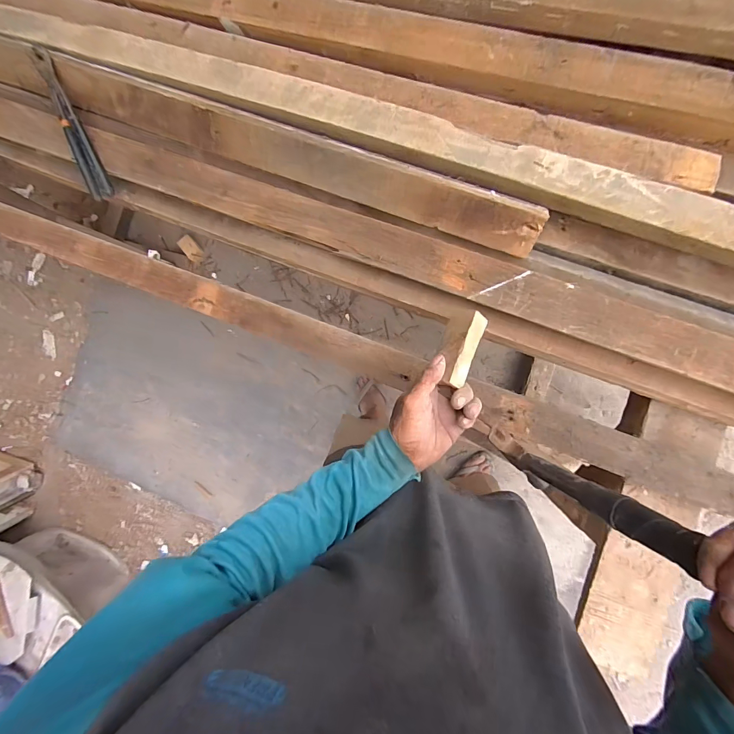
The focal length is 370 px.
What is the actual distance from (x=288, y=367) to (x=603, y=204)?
1.121m

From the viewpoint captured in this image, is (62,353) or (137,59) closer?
(137,59)

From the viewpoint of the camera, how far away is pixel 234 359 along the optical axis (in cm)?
139.1

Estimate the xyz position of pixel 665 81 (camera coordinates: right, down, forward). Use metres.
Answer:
(0.372, -0.355, 0.458)

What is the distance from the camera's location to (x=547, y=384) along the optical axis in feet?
3.859

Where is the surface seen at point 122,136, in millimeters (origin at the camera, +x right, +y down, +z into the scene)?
(-393, -371, 591)

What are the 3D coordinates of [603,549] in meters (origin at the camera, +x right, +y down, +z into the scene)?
(0.345, 0.267, 0.537)

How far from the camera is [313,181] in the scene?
0.520 metres

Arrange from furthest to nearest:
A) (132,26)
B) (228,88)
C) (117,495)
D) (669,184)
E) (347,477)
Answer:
1. (117,495)
2. (132,26)
3. (228,88)
4. (669,184)
5. (347,477)

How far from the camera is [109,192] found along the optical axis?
1.983 ft

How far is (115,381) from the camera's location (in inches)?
59.08

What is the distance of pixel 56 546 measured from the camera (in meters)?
1.441

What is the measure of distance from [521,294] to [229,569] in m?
0.452

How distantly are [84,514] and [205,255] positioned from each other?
114.7 centimetres

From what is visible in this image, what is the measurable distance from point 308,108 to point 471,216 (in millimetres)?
270

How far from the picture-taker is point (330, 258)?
548 millimetres

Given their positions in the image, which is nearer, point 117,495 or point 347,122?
point 347,122

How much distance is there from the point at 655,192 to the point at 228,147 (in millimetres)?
574

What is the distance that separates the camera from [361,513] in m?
0.393

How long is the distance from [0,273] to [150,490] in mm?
1162

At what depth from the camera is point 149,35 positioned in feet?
1.917

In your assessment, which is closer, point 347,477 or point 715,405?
point 347,477

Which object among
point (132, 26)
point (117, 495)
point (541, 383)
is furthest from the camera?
point (117, 495)
